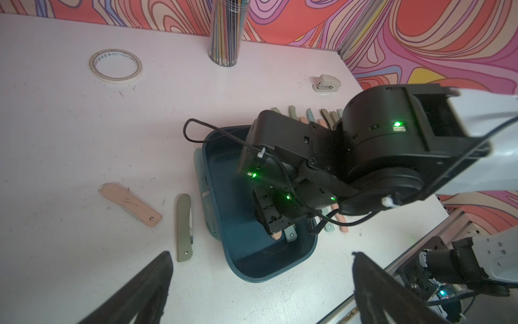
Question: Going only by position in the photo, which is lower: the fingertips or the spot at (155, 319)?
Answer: the spot at (155, 319)

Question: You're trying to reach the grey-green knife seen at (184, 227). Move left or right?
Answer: left

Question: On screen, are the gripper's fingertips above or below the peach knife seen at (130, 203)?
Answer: below

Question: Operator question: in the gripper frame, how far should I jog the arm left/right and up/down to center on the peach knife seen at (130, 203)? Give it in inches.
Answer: left: 8.0 inches, then down: 3.9 inches

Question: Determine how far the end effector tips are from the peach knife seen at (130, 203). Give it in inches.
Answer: approximately 11.0 inches

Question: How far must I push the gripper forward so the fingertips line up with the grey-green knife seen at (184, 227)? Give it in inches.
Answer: approximately 6.1 inches

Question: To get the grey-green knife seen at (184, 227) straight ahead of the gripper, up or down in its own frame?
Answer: down

